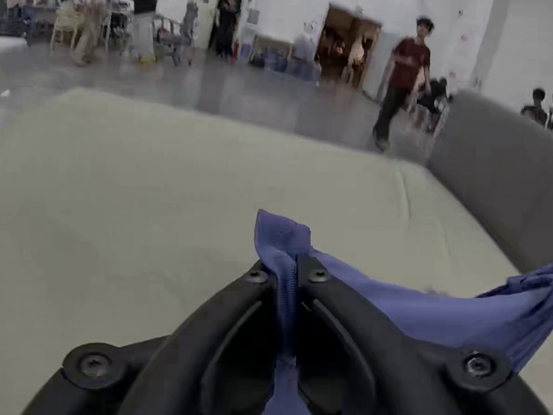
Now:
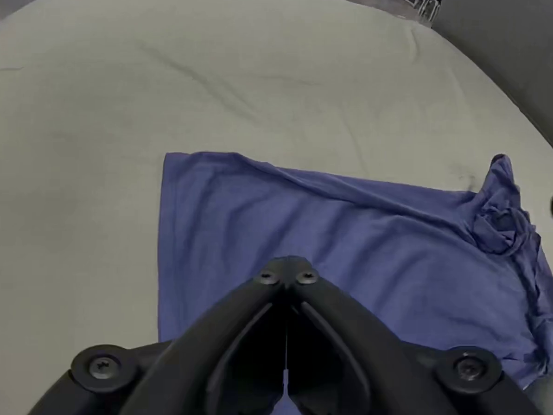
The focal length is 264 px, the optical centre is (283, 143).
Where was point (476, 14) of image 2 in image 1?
[474, 158]
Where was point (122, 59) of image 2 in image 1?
[117, 255]
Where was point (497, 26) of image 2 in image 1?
[494, 173]
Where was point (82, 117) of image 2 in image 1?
[85, 333]
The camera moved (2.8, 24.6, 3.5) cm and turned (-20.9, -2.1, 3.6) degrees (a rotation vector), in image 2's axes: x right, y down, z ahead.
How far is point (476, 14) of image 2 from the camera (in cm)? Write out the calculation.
Same point in image 1: (474, 158)
Lens distortion: too large to triangulate
Depth ≈ 91.3 cm
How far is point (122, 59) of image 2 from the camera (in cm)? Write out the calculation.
Same point in image 1: (117, 255)
Lens distortion: too large to triangulate
Depth ≈ 46.2 cm
